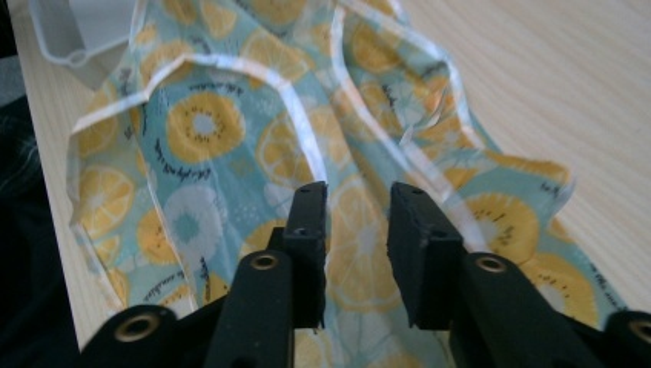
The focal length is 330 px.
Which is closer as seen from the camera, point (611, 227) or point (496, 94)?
point (611, 227)

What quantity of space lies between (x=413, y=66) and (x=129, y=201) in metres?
0.23

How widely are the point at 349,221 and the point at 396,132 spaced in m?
0.10

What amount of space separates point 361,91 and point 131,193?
0.18 metres

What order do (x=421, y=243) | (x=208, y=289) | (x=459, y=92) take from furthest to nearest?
(x=459, y=92) > (x=208, y=289) > (x=421, y=243)

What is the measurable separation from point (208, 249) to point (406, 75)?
0.623 ft

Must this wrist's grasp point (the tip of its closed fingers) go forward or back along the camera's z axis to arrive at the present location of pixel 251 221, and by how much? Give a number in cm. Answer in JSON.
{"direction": "forward", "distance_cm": 5.0}

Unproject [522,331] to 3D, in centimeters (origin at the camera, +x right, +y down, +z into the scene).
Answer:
(3.0, 2.3, 5.0)

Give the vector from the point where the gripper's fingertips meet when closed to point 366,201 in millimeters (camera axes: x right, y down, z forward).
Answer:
(9, 1, 32)

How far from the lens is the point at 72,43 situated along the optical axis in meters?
0.31

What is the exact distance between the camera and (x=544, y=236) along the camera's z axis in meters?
0.19

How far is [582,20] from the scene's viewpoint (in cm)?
27.7

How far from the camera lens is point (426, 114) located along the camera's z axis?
23.8 cm

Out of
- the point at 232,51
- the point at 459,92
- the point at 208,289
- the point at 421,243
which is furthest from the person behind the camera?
the point at 459,92

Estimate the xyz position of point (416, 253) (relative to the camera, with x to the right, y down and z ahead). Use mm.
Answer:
(21, 16, 75)

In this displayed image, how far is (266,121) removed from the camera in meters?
0.19

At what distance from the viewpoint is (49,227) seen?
0.29 metres

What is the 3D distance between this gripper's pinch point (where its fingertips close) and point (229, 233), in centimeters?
7.5

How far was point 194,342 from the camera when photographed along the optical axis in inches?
2.44

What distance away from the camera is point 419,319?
0.249 feet

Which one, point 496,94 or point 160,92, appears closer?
point 160,92

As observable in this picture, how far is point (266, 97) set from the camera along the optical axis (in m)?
0.19

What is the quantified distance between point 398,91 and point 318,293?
0.685ft

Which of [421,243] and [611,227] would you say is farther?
[611,227]

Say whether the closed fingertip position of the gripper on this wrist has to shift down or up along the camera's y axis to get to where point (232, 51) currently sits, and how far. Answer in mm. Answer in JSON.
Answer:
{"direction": "up", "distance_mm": 85}

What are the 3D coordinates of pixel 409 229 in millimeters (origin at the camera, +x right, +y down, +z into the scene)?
(21, 11, 82)

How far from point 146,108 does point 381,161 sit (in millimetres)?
148
